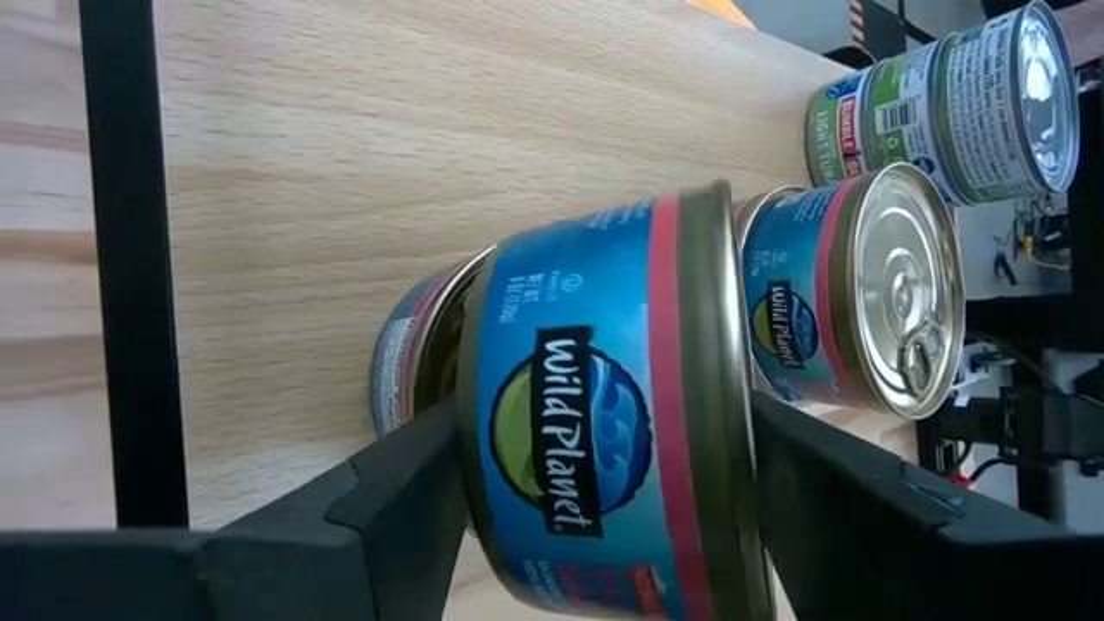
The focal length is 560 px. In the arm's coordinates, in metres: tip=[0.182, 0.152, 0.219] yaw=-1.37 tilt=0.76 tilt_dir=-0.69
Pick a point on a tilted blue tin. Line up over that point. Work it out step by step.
Tilted blue tin: at (602, 406)
Going straight down, the gripper lands at: (434, 396)
Error right in the picture ≈ -0.022 m (measured in the arm's xy plane; from this camera angle, the point appears right of the landing spot)
Error up in the picture ≈ 0.003 m
Picture right, in the arm's axes = (cos(yaw), sin(yaw)) = (cos(-1.37), sin(-1.37)) = (0.199, -0.980)
Picture up, in the arm's axes = (-sin(yaw), cos(yaw)) = (0.980, 0.199)
Move = error right × picture right + error up × picture up = -0.022 × (0.199, -0.980) + 0.003 × (0.980, 0.199) = (-0.001, 0.022) m
New position = tip + move = (0.182, 0.152) + (-0.001, 0.022) = (0.181, 0.174) m
Length of the move = √((-0.001)² + 0.022²) = 0.022 m
Already lined up (within 0.02 m)? 0.022 ≥ 0.02, so no
